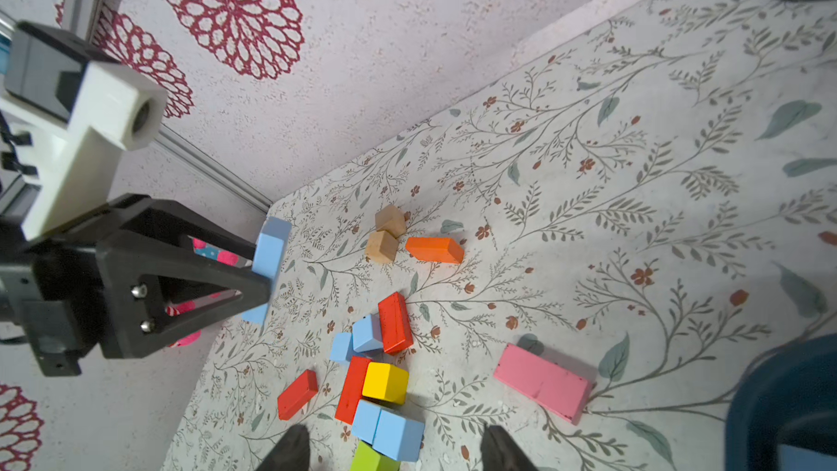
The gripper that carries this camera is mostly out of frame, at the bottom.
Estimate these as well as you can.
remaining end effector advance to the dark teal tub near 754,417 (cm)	2.4
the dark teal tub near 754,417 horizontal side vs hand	right
